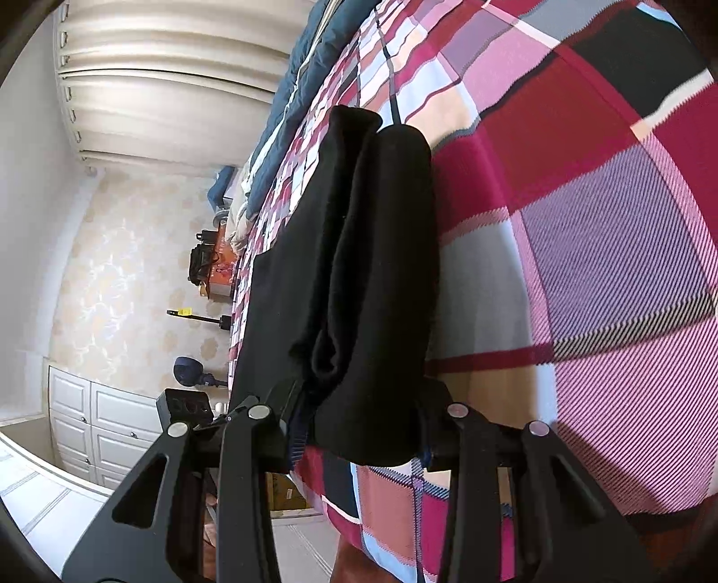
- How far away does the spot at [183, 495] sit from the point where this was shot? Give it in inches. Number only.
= 1.7
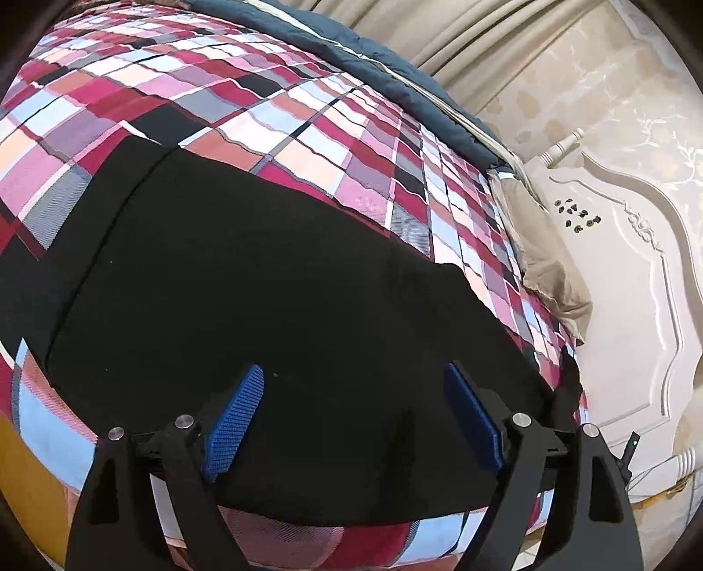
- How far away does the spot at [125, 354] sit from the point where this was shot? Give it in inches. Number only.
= 3.5
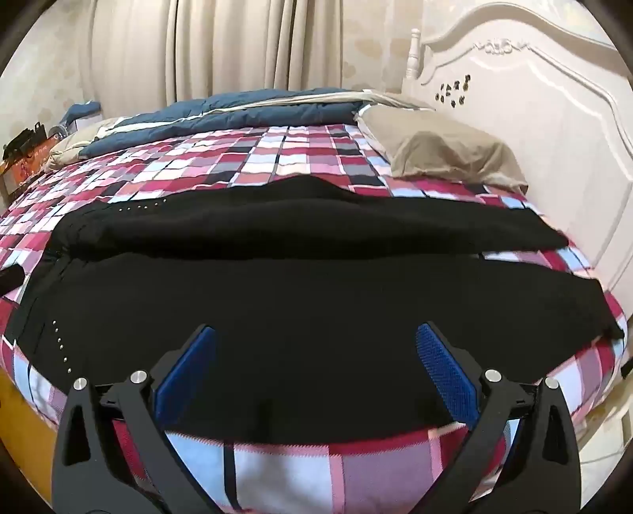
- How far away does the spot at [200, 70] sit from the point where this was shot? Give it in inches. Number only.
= 43.6
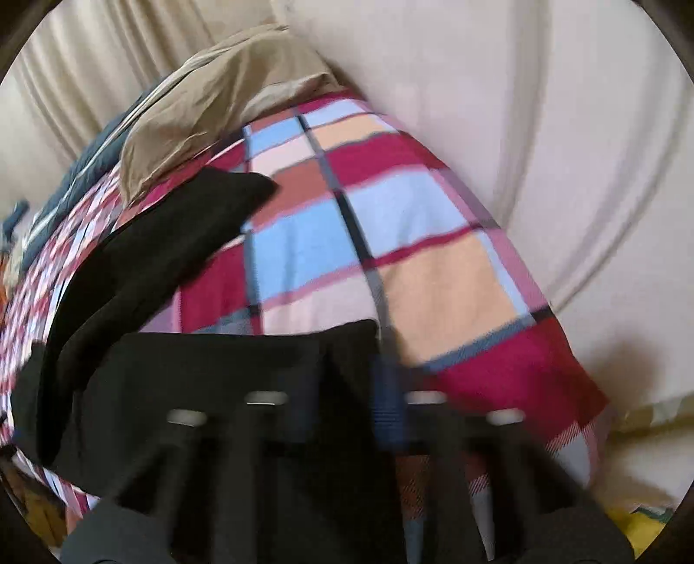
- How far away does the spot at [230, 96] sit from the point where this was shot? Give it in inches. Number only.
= 9.7
